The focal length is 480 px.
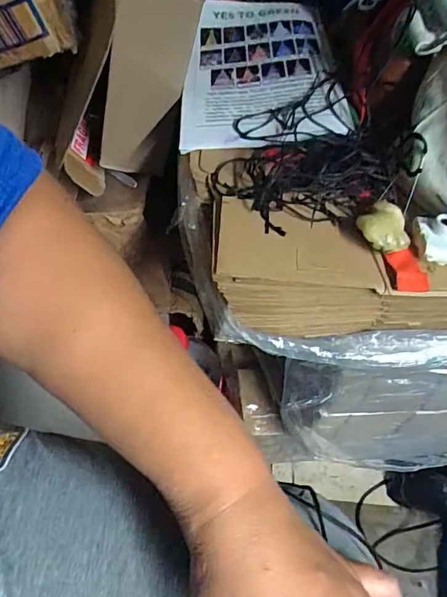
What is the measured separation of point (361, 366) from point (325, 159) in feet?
0.560

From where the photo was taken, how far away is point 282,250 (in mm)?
367

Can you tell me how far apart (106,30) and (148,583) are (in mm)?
421

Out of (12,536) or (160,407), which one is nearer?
(160,407)

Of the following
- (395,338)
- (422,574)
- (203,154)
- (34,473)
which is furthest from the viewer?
(422,574)

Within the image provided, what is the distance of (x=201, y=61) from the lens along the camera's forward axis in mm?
504

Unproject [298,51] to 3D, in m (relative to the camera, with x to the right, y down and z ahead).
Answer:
(0.078, -0.254, 0.493)

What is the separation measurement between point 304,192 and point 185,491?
0.872 ft

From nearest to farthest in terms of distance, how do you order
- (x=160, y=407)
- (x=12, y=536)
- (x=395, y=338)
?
1. (x=160, y=407)
2. (x=12, y=536)
3. (x=395, y=338)

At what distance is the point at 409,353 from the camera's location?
361 millimetres

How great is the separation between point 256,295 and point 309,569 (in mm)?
195

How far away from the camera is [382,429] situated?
48.5 cm

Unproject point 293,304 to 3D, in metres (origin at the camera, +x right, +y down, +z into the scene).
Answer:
(0.054, 0.005, 0.363)

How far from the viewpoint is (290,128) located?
0.421 m

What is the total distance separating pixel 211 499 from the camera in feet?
0.690

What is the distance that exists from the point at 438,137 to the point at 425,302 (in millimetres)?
127

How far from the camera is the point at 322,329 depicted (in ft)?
1.227

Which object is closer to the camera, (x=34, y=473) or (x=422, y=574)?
(x=34, y=473)

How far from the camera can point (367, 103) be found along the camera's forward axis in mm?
421

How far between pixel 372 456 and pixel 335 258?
272 millimetres

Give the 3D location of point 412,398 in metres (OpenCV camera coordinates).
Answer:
(0.171, 0.090, 0.434)

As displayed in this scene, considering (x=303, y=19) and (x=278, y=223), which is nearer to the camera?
(x=278, y=223)

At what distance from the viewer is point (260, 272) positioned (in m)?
0.357
